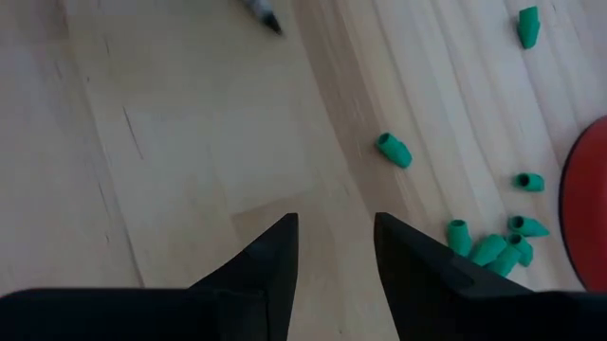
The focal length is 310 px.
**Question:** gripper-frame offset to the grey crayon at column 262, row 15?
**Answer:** left by 1.4 in / up by 3.0 in / forward by 3.4 in

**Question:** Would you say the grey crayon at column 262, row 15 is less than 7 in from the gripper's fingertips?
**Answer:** yes

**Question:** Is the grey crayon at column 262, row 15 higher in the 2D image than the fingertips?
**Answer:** yes

